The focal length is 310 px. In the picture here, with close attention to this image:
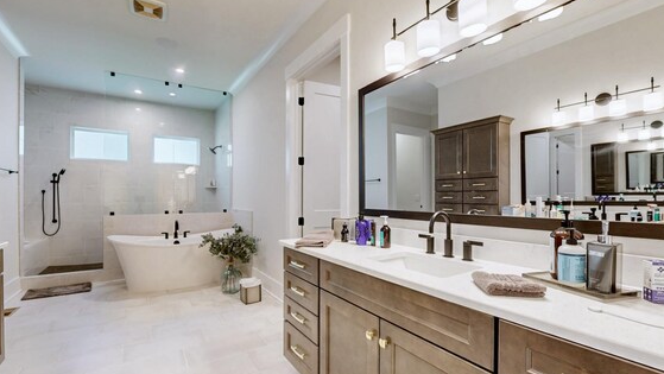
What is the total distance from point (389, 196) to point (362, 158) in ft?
1.11

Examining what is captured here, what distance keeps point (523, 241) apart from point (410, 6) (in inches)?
54.2

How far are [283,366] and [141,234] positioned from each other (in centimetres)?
304

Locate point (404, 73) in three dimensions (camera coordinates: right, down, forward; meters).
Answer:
(0.41, -0.65, 1.87)

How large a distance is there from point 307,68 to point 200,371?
253 cm

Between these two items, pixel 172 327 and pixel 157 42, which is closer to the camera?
pixel 172 327

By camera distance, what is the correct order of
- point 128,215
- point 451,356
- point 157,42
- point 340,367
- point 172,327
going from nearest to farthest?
1. point 451,356
2. point 340,367
3. point 172,327
4. point 157,42
5. point 128,215

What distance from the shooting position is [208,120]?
5040mm

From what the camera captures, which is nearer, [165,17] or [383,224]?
[383,224]

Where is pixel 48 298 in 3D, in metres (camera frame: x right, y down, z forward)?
(-3.10, 1.22, 3.22)

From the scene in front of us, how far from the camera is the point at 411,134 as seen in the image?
6.20ft

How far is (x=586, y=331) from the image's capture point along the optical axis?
2.32 ft

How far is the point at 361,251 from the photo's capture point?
1.73m

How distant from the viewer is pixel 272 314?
2.96 m

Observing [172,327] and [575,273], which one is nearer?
[575,273]

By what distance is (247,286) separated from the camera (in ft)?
10.6

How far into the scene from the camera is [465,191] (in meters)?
1.61

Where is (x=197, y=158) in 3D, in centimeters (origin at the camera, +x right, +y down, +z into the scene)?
(-208, -44, 477)

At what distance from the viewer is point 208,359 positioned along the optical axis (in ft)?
6.93

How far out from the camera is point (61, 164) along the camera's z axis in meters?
4.44

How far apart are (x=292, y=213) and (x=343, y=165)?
3.19 feet

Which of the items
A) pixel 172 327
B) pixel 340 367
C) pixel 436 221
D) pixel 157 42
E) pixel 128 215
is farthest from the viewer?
pixel 128 215

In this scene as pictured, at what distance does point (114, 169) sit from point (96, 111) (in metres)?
1.09
